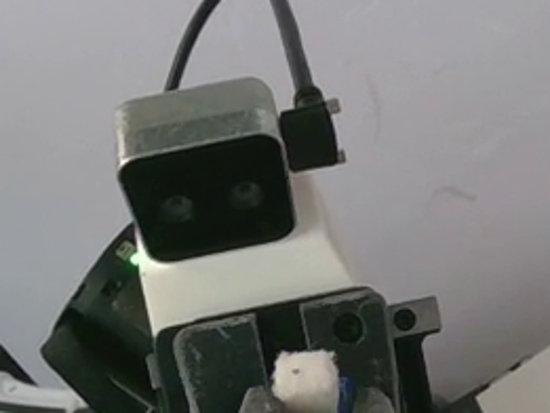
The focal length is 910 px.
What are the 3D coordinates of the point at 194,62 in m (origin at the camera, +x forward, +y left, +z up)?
(0.649, 0.054, 0.098)

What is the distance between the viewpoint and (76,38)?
63.8 cm

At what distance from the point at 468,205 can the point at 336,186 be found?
0.352ft

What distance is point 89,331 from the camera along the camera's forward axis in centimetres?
30.9

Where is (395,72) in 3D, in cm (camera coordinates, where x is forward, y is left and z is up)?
(66.9, -8.8, 9.6)

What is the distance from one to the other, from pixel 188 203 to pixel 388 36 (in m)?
0.45

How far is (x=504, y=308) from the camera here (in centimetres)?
74.1

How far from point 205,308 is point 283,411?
10.8cm

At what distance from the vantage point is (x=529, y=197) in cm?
71.1

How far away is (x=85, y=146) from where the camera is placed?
660mm

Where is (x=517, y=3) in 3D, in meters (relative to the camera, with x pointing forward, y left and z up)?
(0.660, -0.174, 0.145)

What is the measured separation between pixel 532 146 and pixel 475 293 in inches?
5.05

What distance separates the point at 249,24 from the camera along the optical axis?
2.110 ft

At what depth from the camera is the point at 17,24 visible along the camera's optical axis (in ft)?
2.07

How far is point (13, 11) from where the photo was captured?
0.63 meters

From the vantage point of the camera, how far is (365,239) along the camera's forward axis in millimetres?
711
